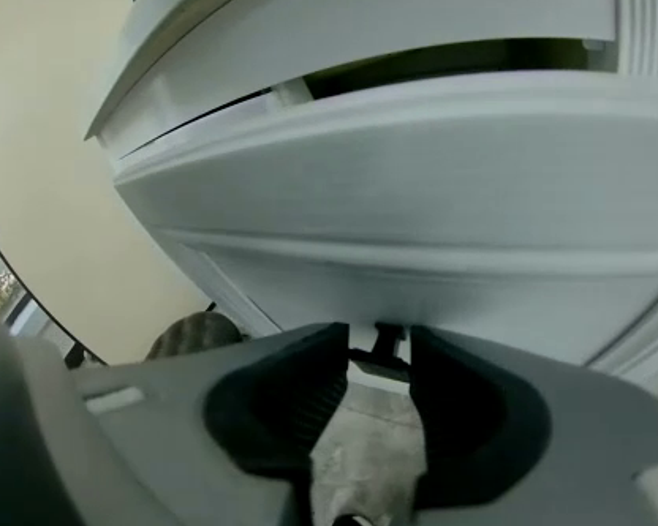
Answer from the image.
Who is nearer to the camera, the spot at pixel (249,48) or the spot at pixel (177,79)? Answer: the spot at pixel (249,48)
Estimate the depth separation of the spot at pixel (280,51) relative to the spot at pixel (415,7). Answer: 6cm
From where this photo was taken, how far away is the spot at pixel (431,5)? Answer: 8cm
